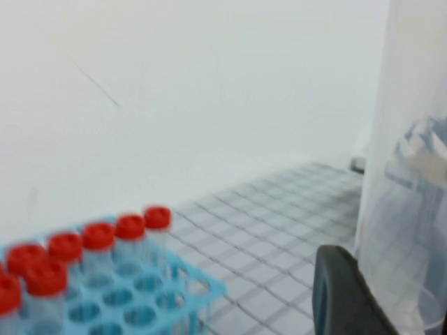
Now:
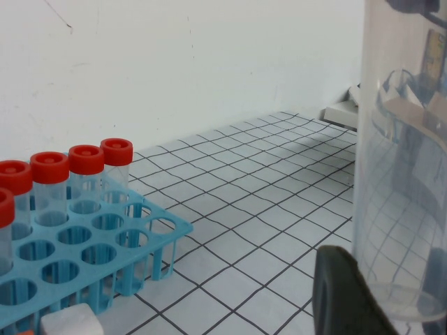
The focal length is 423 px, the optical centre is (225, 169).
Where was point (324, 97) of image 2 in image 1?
[356, 150]
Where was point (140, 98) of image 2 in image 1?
[178, 162]
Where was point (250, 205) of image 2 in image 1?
[282, 263]
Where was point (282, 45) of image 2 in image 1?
[311, 105]
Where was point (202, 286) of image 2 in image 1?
out of view
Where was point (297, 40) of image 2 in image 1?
[325, 100]
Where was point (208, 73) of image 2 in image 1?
[240, 136]
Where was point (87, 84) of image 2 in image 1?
[131, 153]
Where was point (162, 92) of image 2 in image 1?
[198, 155]
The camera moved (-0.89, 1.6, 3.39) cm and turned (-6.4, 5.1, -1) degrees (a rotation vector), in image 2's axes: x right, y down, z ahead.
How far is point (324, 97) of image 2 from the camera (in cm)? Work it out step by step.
Same point in image 1: (356, 150)
Lens distortion: small
Corrected for the turn = (356, 150) rotated by (6.4, -5.1, 1) degrees = (318, 105)
Shift in y = 105 − 97 = 8 px, too small to triangulate
Estimated depth ≈ 101.6 cm
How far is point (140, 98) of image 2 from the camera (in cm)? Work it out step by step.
Same point in image 1: (178, 162)
Lens distortion: small
Corrected for the turn = (178, 162) rotated by (6.4, -5.1, 1) degrees = (139, 113)
Shift in y = 113 − 98 = 15 px
Pixels from centre = 113 − 169 = -56 px
Depth = (focal length × move down − pixels from centre × move ahead) ÷ shift = (423 × 1.6 − (-56) × 3.39) ÷ 15 = (676.8 − (-189.84)) ÷ 15 = 866.64 ÷ 15 = 57.8 cm
